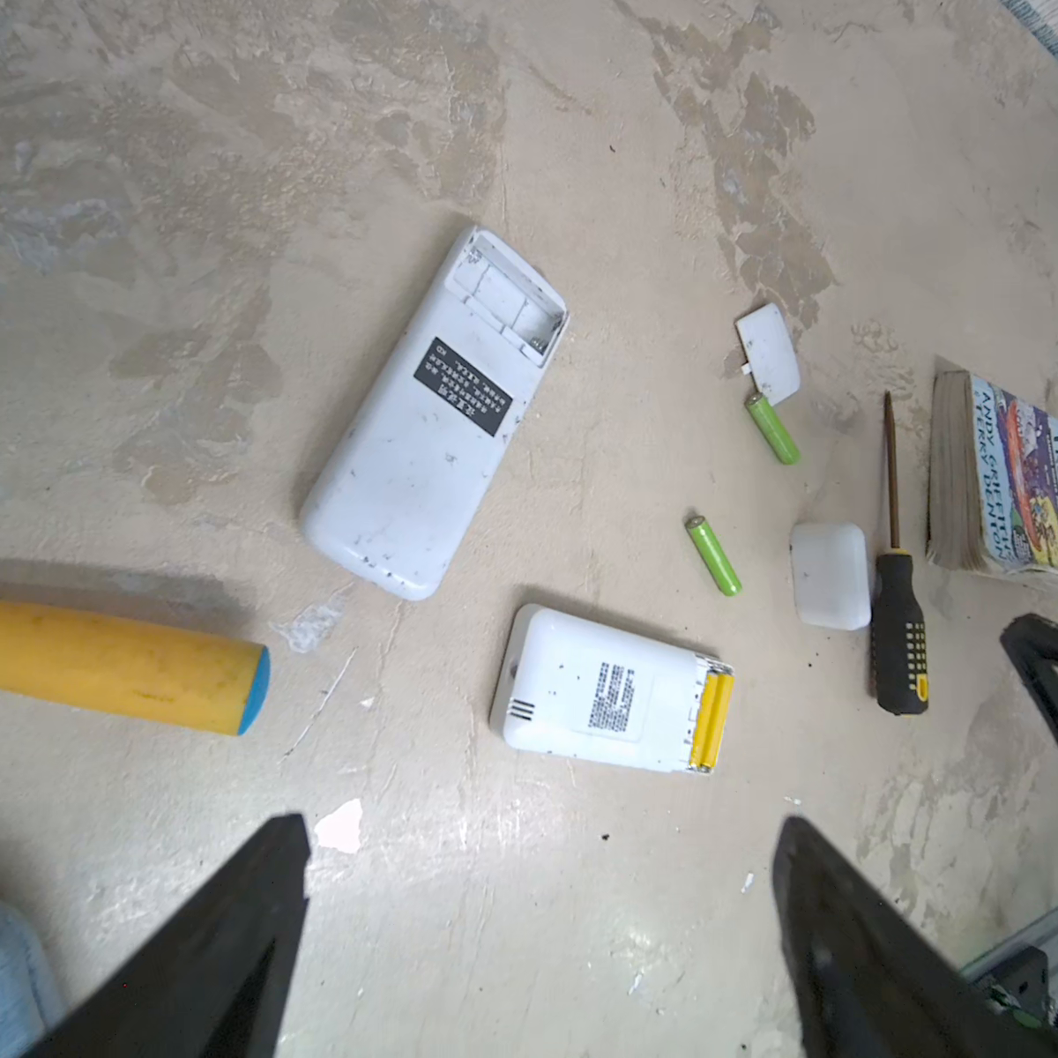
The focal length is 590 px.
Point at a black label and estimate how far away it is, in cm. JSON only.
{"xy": [444, 372], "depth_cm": 21.7}
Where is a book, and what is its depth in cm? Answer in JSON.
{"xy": [1009, 460], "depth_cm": 42.3}
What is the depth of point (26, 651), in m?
0.153
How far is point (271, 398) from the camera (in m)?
0.205
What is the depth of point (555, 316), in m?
0.248
